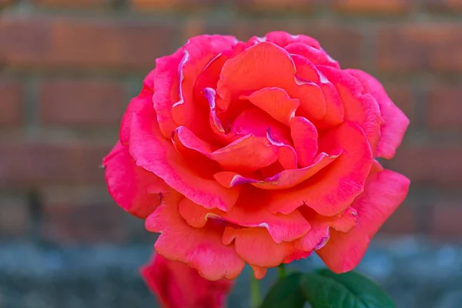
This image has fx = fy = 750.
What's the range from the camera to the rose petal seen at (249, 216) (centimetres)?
Roughly 29.1 cm from the viewpoint.

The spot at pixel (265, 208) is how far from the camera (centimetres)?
29.5 cm.

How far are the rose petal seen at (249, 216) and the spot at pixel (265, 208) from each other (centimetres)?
0.8 cm or so.

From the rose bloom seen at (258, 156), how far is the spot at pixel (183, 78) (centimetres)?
Around 4.5 cm.

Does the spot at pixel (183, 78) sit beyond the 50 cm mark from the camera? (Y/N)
N

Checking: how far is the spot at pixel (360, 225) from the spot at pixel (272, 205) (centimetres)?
It comes to 3.7 cm.

